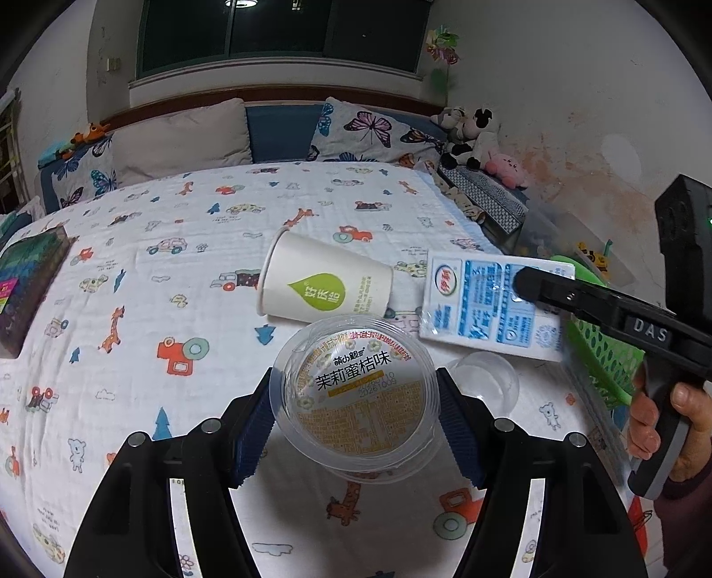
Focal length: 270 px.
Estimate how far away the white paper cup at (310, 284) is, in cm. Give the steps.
Real size ≈ 8.4 cm
Endpoints: (262, 267), (384, 312)
Size in the image = sqrt((384 - 262)^2 + (312 - 267)^2) = 130 px
Depth = focal length * real size / size in the image = 270 * 8.4 / 130 = 17.4 cm
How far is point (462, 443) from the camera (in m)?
0.08
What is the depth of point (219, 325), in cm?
19.9
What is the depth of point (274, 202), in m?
0.35
